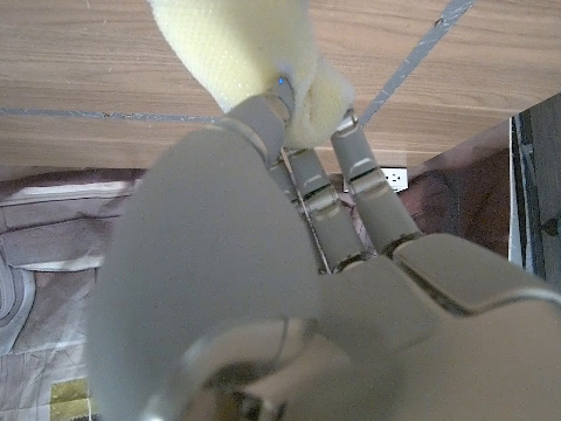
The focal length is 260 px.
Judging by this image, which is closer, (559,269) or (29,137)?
(29,137)

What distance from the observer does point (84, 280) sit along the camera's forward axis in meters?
0.603

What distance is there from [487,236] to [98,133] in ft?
2.835

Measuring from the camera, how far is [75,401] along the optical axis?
1.742 feet

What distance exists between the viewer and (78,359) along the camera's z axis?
1.825 feet

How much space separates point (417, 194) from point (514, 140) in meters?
1.423

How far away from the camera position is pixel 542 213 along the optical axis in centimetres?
137.5

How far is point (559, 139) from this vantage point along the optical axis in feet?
4.270

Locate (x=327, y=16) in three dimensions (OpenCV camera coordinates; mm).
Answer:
(40, -147, 219)

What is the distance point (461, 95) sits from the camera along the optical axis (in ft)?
1.069

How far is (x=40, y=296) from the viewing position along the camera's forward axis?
2.020 feet

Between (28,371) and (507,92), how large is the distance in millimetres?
959

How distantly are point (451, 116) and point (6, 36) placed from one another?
515mm

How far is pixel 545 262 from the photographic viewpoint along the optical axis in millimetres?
1374

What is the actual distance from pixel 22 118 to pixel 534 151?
2.113m

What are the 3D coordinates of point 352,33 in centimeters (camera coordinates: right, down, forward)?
(6.5, -14.5, 23.4)

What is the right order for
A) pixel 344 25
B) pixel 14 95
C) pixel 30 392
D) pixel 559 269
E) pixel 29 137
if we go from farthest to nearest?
pixel 559 269 > pixel 30 392 > pixel 29 137 > pixel 14 95 > pixel 344 25

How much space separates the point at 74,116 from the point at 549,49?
57.7 centimetres

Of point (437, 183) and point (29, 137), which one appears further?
point (437, 183)

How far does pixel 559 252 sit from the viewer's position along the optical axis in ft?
4.231

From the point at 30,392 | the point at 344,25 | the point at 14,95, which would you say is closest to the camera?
the point at 344,25

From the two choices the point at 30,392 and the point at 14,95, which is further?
the point at 30,392

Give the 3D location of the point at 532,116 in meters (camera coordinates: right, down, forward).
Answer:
(1.455, -0.497, 1.465)
